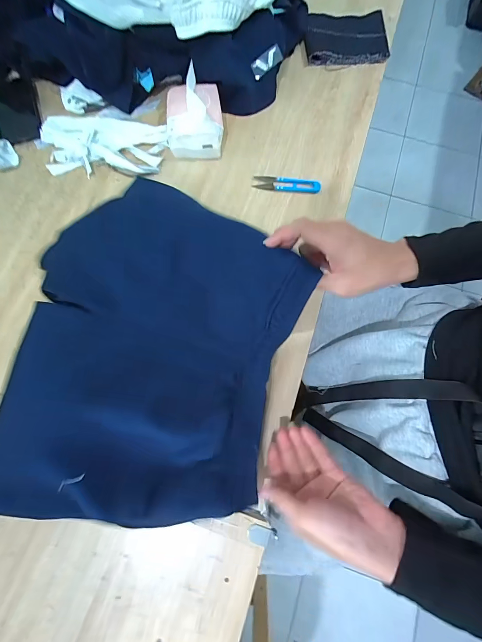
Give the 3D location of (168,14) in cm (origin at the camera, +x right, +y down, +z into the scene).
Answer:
(-11.9, -49.9, 47.8)

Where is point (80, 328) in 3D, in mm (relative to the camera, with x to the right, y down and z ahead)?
(-207, 9, 380)

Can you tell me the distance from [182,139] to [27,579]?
68.1 centimetres

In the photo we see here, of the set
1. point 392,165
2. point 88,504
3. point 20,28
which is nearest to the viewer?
point 88,504

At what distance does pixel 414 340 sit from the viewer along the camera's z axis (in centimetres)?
37.9

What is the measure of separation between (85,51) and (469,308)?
75.0 centimetres

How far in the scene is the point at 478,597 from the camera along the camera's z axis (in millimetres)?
256

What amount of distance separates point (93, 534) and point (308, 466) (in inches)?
11.61

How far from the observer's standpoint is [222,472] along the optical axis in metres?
0.361

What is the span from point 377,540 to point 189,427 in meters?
0.228

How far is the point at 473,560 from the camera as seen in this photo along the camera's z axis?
0.268 meters

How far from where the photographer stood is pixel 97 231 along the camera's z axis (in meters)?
0.454

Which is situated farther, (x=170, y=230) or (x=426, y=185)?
(x=426, y=185)

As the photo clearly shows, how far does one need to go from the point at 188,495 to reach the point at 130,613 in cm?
16.3

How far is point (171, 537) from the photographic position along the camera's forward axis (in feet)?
1.248

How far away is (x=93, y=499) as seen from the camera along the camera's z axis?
0.346m

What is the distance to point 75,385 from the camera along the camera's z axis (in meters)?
0.360

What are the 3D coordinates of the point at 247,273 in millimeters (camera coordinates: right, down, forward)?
(9, -66, 410)

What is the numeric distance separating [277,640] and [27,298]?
1.334 m

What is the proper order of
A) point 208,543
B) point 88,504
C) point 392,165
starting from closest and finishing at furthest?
point 88,504, point 208,543, point 392,165

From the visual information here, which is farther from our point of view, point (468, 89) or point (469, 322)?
point (468, 89)

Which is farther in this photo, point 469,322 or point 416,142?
point 416,142

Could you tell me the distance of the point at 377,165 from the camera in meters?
1.548
